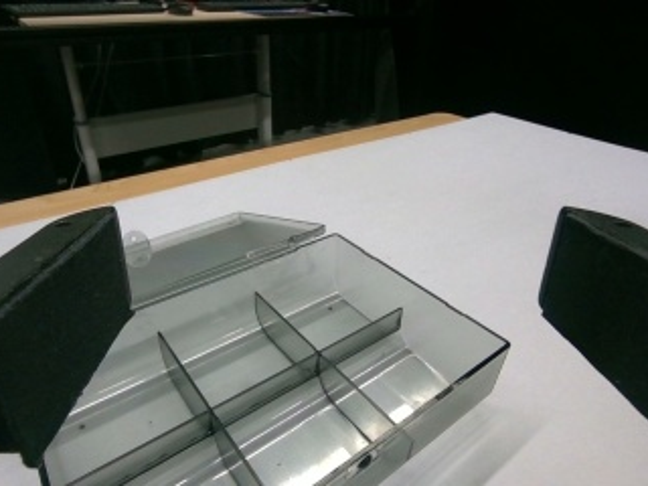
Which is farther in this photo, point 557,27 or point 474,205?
point 557,27

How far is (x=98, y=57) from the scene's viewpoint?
1706 mm

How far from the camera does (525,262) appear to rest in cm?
34.6

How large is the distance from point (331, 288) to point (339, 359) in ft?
0.221

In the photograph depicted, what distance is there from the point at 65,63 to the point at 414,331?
5.206 ft

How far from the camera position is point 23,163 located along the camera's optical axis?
1.583m

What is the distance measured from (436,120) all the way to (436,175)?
0.967 feet

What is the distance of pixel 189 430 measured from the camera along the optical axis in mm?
183

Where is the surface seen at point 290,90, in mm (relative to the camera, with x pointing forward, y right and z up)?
(2399, -185, 836)

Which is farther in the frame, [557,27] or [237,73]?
[237,73]

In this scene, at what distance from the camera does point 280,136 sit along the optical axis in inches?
96.73

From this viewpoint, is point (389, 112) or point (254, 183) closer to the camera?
point (254, 183)

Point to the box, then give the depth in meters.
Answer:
(300, 363), 0.214 meters

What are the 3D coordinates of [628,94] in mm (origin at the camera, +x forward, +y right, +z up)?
(801, 540, 264)

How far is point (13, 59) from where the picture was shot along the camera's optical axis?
4.647ft

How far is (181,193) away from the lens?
1.404 feet

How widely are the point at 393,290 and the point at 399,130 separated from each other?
495 mm

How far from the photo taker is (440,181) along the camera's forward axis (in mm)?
480
